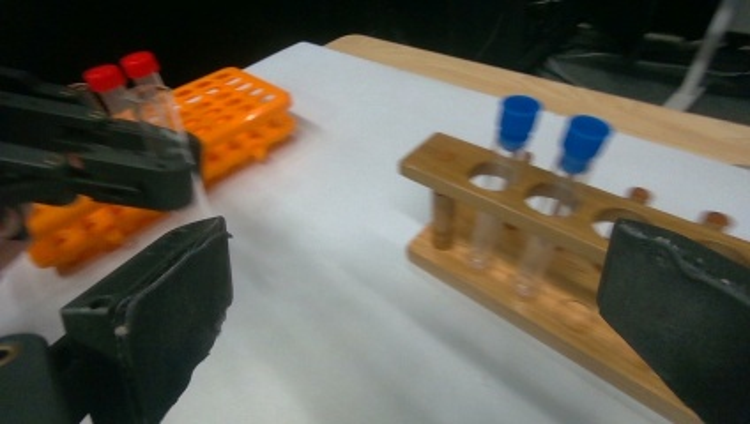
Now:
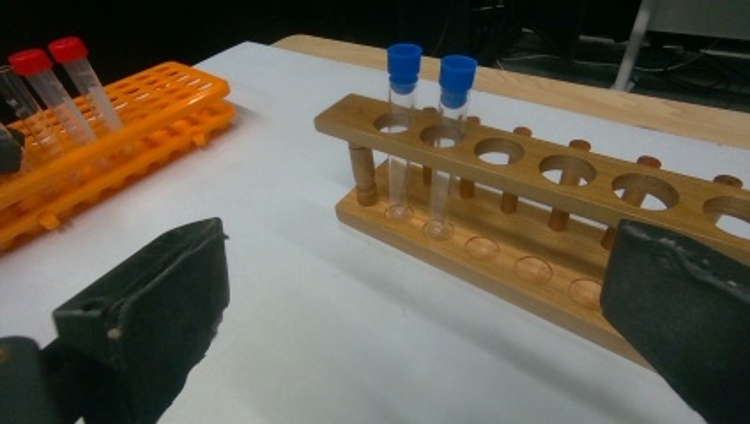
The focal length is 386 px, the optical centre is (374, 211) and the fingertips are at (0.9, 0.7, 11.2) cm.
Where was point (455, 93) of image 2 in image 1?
[579, 159]
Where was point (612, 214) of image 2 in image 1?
out of view
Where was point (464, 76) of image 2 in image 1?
[593, 143]
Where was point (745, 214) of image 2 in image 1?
out of view
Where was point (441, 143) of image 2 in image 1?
[551, 209]
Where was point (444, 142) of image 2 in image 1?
[552, 205]
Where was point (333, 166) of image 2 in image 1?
[403, 197]
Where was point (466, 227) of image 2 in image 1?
[555, 286]
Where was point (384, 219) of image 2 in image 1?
[462, 268]
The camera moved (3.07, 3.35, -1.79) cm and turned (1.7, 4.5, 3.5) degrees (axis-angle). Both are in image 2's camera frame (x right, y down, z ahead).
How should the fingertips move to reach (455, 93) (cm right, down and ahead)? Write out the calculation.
Same point in image 1: (579, 159)
Lens distortion: small
Corrected for the turn = (579, 159) rotated by (-1.7, -4.5, -3.5) degrees = (538, 161)
Shift in x = 538 − 455 = 83 px
Pixels from centre = 538 − 374 = 164 px
Depth = (focal length × move right − pixels from centre × move ahead) / shift = (386 × 3.07 − 164 × (-1.79)) / 83 = (1185.02 − (-293.56)) / 83 = 1478.58 / 83 = 17.8 cm
Right of the camera = (x − centre x) × depth / focal length = (455 − 374) × 17.8 / 386 = 3.7 cm
Down from the camera = (y − centre y) × depth / focal length = (93 − 211) × 17.8 / 386 = -5.4 cm
Offset = (right, down, depth) − fingertips = (3.7, -5.4, 17.8) − (0.9, 0.7, 11.2) = (2.8, -6.1, 6.6) cm
Is that point where the fingertips would close? no
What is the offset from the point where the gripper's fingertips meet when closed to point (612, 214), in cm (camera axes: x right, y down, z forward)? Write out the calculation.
Same point in image 1: out of view, so can't triangulate
Depth ≈ 14.7 cm
Right of the camera = (x − centre x) × depth / focal length = (612 − 374) × 14.7 / 386 = 9.1 cm
Down from the camera = (y − centre y) × depth / focal length = (214 − 211) × 14.7 / 386 = 0.1 cm
Offset = (right, down, depth) − fingertips = (9.1, 0.1, 14.7) − (0.9, 0.7, 11.2) = (8.2, -0.6, 3.5) cm
Is that point where the fingertips would close? no
